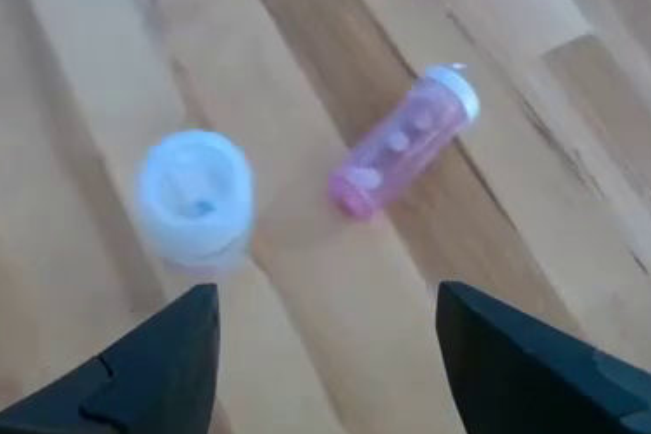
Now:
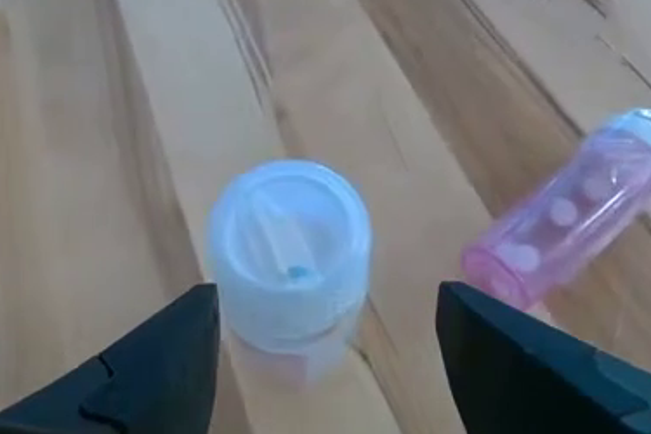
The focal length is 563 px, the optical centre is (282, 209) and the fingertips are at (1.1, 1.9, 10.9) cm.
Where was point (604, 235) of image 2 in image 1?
[426, 155]
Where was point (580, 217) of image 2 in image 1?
[410, 145]
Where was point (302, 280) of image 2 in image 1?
[207, 215]
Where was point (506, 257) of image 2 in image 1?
[357, 179]
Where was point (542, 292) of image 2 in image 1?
[383, 203]
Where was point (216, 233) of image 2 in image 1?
[141, 188]
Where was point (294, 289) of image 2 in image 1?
[201, 222]
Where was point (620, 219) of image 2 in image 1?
[437, 143]
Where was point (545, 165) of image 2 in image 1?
[386, 103]
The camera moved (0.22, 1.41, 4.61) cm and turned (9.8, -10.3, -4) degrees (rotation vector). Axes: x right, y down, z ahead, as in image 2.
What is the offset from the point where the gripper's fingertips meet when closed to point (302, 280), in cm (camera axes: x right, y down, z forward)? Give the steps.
In image 1: (207, 215)
Lens distortion: small
With the camera's turn undone = (207, 215) rotated by (-9.8, 10.3, 4) degrees = (305, 310)
Shift in y = 310 − 280 = 30 px
Pixels from centre = 310 − 209 = 101 px
Depth = (focal length × move down − pixels from centre × move ahead) ÷ shift = (563 × 1.41 − 101 × 4.61) ÷ 30 = (793.83 − 465.61) ÷ 30 = 328.22 ÷ 30 = 10.9 cm
Right of the camera = (x − centre x) × depth ÷ focal length = (302 − 282) × 10.9 ÷ 563 = 0.4 cm
Down from the camera = (y − centre y) × depth ÷ focal length = (280 − 209) × 10.9 ÷ 563 = 1.4 cm
From the fingertips = (right, down, depth) − fingertips = (0.4, 1.4, 10.9) − (1.1, 1.9, 10.9) = (-0.7, -0.5, 0.0) cm
If I closed now, would that point be between the fingertips? yes
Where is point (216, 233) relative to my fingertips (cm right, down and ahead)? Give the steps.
In image 1: (141, 188)
Lens distortion: small
With the camera's turn undone = (141, 188) rotated by (-9.8, 10.3, 4) degrees = (243, 278)
Shift in y = 278 − 233 = 45 px
Pixels from centre = 278 − 209 = 69 px
Depth = (focal length × move down − pixels from centre × move ahead) ÷ shift = (563 × 1.41 − 69 × 4.61) ÷ 45 = (793.83 − 318.09) ÷ 45 = 475.74 ÷ 45 = 10.6 cm
Right of the camera = (x − centre x) × depth ÷ focal length = (216 − 282) × 10.6 ÷ 563 = -1.2 cm
Down from the camera = (y − centre y) × depth ÷ focal length = (233 − 209) × 10.6 ÷ 563 = 0.5 cm
From the fingertips = (right, down, depth) − fingertips = (-1.2, 0.5, 10.6) − (1.1, 1.9, 10.9) = (-2.3, -1.4, -0.3) cm
If I closed now, would that point be between the fingertips? maybe
